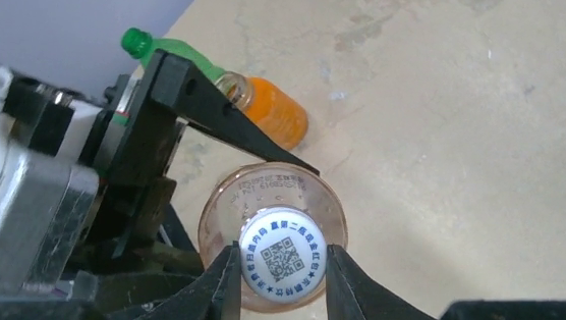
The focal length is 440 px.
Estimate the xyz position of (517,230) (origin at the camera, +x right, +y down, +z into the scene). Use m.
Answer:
(0.196, 0.059, 0.364)

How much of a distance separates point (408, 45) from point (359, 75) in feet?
0.200

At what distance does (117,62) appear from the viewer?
0.715 m

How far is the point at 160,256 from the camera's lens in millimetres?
241

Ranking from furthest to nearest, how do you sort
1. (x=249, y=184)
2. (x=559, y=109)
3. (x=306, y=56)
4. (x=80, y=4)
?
1. (x=80, y=4)
2. (x=306, y=56)
3. (x=559, y=109)
4. (x=249, y=184)

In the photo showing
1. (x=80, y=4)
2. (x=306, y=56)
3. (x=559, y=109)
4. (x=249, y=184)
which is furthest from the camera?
(x=80, y=4)

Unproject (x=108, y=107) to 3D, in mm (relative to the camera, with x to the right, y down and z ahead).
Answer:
(-75, -23, 192)

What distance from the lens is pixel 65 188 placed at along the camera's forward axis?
0.130 metres

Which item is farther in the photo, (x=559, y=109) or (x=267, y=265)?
(x=559, y=109)

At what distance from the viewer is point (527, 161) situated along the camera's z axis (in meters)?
0.374

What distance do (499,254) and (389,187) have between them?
114mm

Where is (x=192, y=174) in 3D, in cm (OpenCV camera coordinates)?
(-11.7, 1.9, 58.0)

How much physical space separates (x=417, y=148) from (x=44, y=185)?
14.30 inches

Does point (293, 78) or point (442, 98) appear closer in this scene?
point (442, 98)

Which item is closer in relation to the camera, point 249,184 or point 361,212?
point 249,184

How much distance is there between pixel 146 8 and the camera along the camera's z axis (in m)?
0.680

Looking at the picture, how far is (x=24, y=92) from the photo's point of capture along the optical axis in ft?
0.426

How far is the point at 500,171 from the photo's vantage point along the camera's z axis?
1.258 feet

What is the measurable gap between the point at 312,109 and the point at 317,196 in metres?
0.321

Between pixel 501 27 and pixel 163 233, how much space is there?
44.9 cm

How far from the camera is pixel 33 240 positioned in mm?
128

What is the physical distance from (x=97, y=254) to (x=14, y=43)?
542mm

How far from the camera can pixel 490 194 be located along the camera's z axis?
38.3 centimetres
